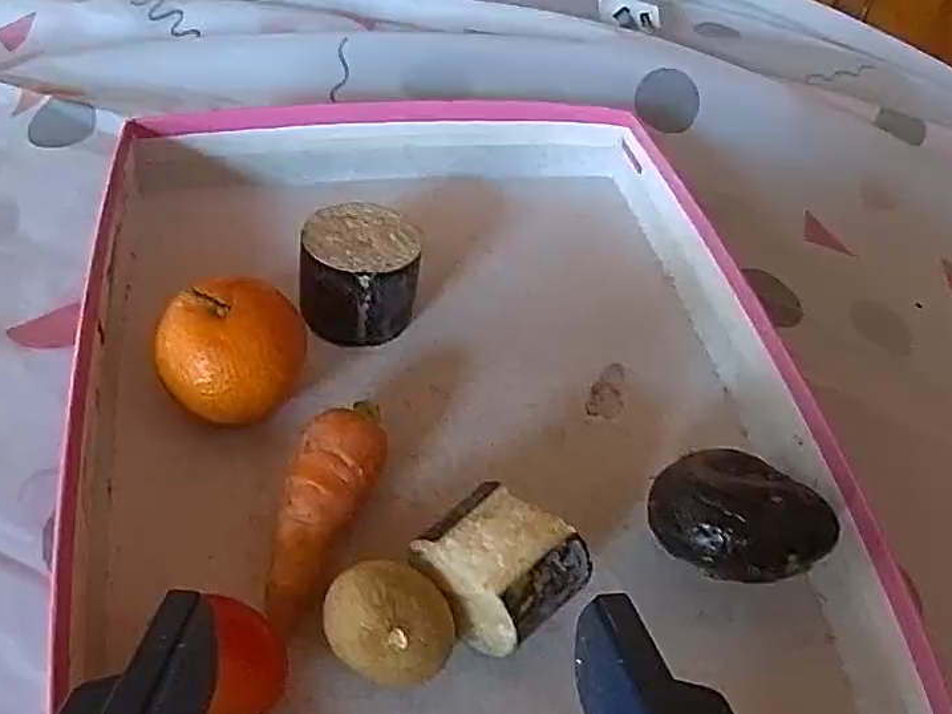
If the carrot were spun around to face directly away from the dark oval fruit located at 742,516, which side of the picture would it be facing, right or left?
Answer: left
With x set to the carrot's center column, would img[:, x:] contain the dark oval fruit located at 742,516's center?
Answer: yes
Suppose the image is rotated 180 degrees. Which of the carrot or the small red-orange fruit located at 248,658 would end up nearer the top edge?
Answer: the small red-orange fruit
